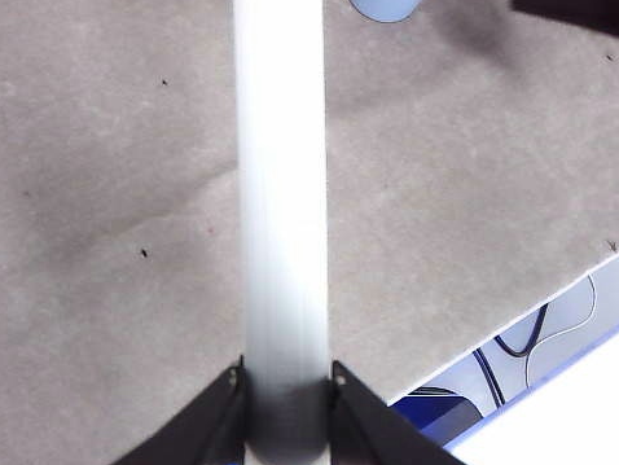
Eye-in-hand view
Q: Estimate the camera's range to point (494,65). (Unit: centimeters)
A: Around 45.5 cm
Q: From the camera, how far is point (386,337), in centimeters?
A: Around 36.3 cm
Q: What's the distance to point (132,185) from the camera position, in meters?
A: Around 0.364 m
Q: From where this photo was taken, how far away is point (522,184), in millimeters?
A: Around 423 mm
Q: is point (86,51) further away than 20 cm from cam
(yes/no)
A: Yes
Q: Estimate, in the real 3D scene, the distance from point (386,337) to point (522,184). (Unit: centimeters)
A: Around 15.3 cm
